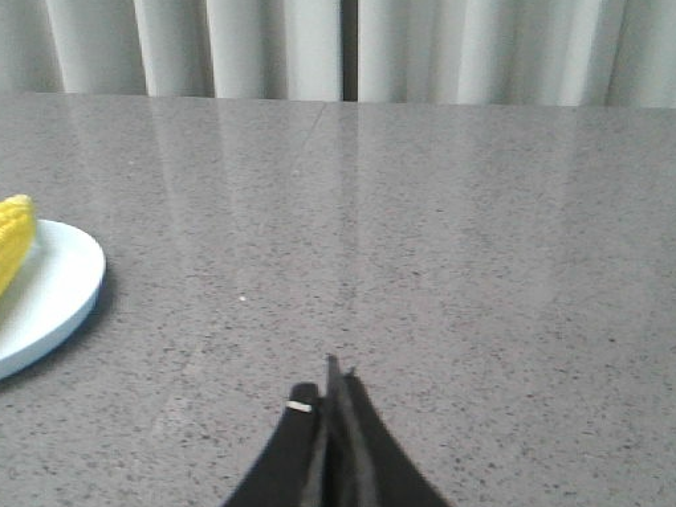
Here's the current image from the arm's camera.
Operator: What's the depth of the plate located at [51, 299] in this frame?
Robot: Depth: 41.4 cm.
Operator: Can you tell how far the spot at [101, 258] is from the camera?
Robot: The depth is 42.6 cm.
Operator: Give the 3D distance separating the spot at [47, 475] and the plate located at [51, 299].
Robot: Approximately 14.3 cm.
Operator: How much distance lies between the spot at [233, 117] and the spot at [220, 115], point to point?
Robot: Somewhere around 1.7 cm.
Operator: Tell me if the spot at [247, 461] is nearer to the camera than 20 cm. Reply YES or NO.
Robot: NO
